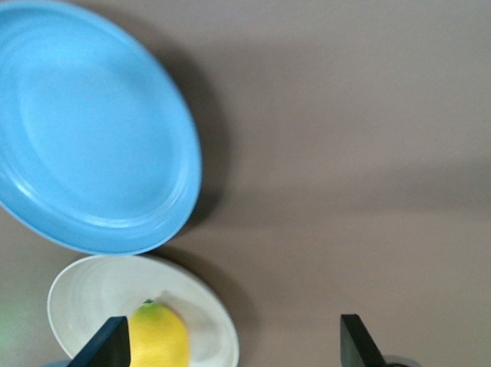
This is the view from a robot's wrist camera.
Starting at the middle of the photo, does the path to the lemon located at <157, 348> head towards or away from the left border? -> towards
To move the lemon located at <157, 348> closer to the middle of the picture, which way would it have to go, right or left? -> right
